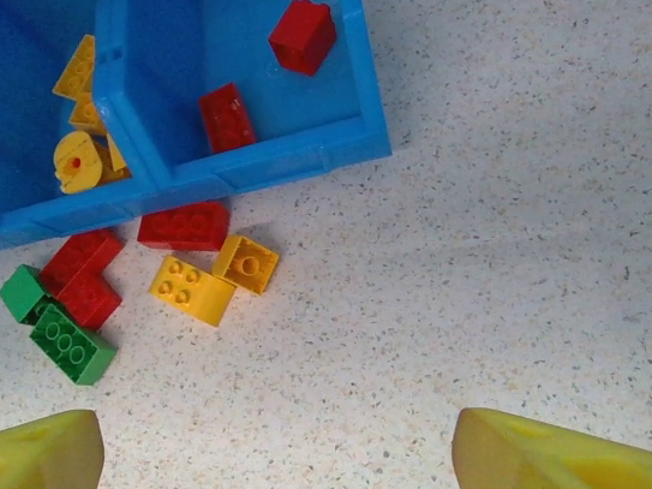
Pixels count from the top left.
How much lateral travel brings the tool tip in line with the green brick seen at column 77, row 350?
left by 15 centimetres
Is the yellow brick seen at column 180, row 285 right of the gripper or left of it?
left
Report the distance the green brick seen at column 77, row 350 lies ahead of the fingertips along the gripper's heading.
21 centimetres
How far away along the pointing direction is the yellow brick seen at column 180, row 285 from the gripper fingertips?
22 centimetres
